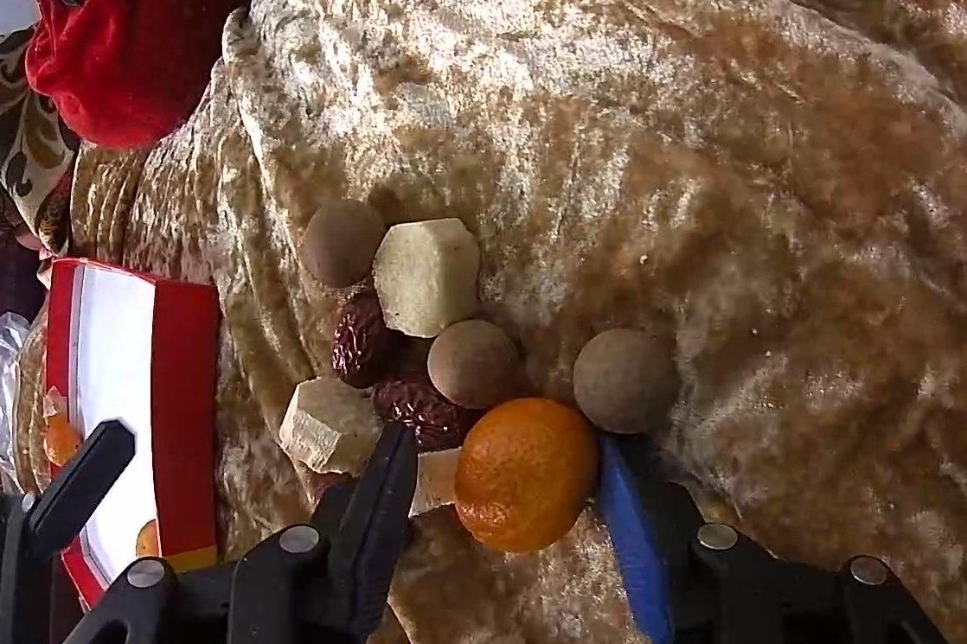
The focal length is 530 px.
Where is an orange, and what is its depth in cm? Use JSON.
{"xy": [527, 468], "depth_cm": 10.5}
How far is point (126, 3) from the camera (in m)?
0.162
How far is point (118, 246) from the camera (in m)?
0.272
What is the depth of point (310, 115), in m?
0.166
